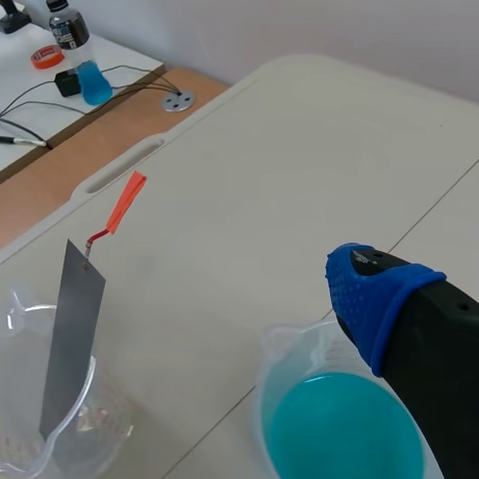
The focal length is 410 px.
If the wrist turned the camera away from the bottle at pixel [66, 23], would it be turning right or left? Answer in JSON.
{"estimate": "right"}
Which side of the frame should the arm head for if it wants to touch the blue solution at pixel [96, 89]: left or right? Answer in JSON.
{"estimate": "left"}
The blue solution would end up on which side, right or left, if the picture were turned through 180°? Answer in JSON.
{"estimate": "right"}
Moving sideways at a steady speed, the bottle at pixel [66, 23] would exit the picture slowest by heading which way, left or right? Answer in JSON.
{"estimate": "right"}
